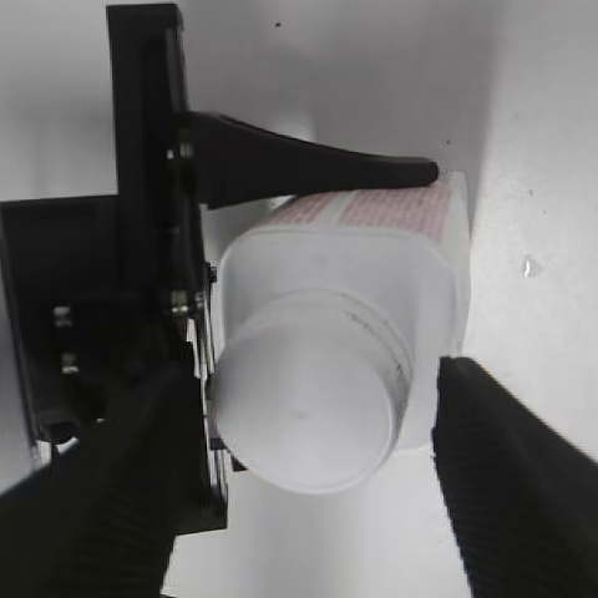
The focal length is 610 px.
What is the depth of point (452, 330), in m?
0.126
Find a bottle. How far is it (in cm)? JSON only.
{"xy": [344, 288], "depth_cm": 11.8}
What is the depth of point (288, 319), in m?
0.108
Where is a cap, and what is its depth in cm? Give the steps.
Pixel: (308, 411)
Edges: (267, 480), (356, 303)
Size in the image = √((356 - 267)² + (480 - 303)²) = 198 px
Physical size ≈ 3.8 cm
Depth = focal length × physical size / size in the image = 610 × 3.8 / 198 = 11.7 cm
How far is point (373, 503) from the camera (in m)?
0.272
